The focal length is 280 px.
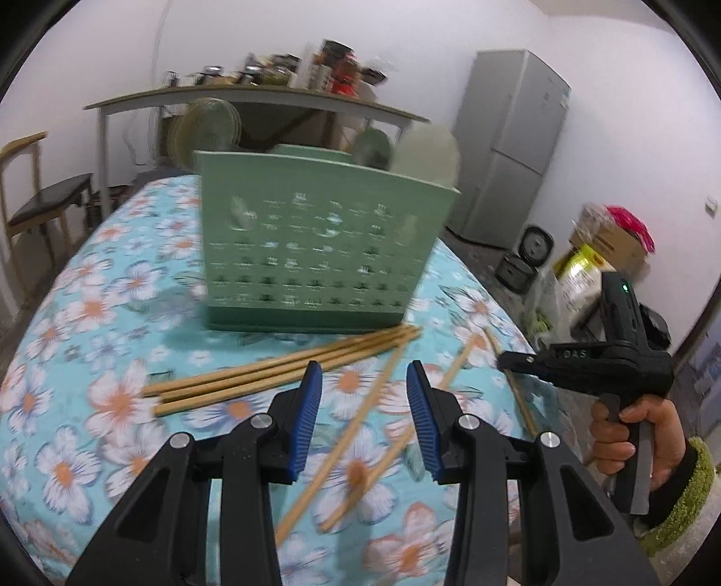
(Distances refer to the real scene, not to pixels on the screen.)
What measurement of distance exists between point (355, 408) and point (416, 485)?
0.229 feet

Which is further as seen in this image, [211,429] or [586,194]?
[586,194]

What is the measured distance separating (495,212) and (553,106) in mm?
1057

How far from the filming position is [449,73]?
1599 mm

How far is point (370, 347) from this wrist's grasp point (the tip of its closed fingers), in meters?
0.10

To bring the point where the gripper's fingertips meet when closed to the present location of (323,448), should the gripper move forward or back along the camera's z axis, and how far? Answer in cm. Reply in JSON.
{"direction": "forward", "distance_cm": 2.6}

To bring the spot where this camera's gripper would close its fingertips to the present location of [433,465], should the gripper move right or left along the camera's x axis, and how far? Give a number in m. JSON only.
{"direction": "right", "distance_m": 0.021}

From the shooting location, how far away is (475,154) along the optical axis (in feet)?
5.63

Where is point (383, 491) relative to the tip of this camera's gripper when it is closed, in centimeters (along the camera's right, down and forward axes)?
(1.4, 8.0, 1.1)

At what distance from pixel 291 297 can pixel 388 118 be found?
0.82 metres

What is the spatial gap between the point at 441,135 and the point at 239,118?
1.78 metres

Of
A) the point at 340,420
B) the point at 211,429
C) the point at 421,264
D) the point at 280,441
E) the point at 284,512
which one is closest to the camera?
the point at 280,441

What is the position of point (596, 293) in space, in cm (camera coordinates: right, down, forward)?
(130.0, -5.8, 112.1)

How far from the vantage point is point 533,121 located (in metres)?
1.38

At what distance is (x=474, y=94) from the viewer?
1.61 metres

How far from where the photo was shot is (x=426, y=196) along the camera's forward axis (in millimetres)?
182

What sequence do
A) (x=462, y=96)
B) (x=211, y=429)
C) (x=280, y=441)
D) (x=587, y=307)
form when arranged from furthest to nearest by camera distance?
(x=462, y=96)
(x=587, y=307)
(x=211, y=429)
(x=280, y=441)

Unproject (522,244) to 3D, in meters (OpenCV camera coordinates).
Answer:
(1.093, -0.403, 1.620)

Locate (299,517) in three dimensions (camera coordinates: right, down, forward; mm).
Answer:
(-34, 117, 116)

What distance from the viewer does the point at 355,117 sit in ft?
5.45

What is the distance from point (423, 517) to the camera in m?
0.13

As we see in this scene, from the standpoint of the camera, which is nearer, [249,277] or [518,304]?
[249,277]

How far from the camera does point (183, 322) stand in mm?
200

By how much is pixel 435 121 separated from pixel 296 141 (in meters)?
1.19

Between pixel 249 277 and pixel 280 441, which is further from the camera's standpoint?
pixel 249 277

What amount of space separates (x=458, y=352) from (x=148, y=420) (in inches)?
10.52

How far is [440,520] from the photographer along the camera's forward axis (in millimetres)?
132
